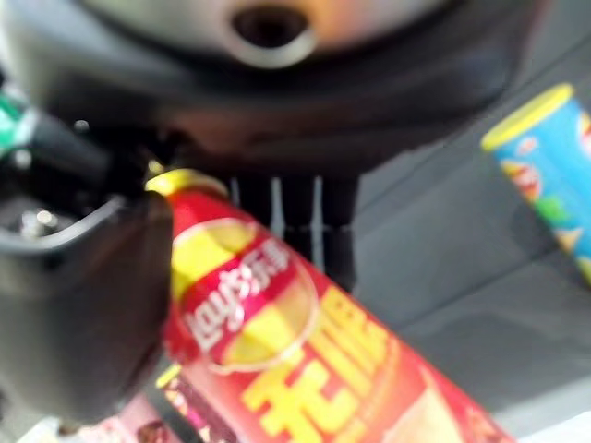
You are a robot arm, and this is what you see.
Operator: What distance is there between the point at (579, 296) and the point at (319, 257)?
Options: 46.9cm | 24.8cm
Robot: 24.8cm
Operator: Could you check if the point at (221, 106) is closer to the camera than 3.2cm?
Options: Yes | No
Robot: No
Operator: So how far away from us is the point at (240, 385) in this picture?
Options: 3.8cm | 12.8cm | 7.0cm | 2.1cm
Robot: 7.0cm
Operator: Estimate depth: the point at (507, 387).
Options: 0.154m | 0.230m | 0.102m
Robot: 0.230m
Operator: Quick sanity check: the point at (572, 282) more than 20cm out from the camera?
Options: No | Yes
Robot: Yes
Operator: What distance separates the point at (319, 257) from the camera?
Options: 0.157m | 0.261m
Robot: 0.157m
